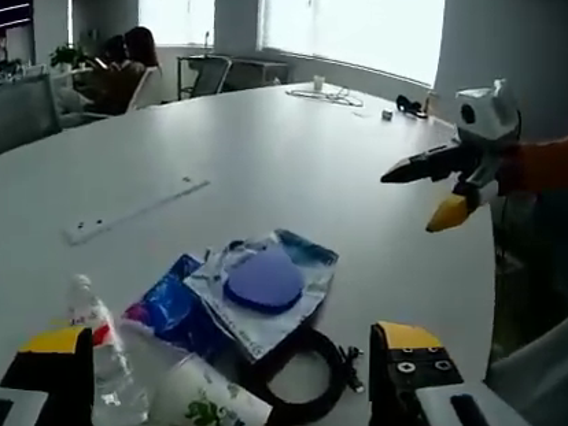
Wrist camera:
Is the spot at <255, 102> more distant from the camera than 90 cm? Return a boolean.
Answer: True
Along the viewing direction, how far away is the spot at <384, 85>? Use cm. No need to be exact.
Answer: 219 cm
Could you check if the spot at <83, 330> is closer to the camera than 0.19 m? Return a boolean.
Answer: True
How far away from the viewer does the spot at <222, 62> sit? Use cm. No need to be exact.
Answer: 133 cm
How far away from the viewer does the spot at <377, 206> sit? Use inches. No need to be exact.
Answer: 23 in
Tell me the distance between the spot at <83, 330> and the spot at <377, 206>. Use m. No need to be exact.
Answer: 0.56 m
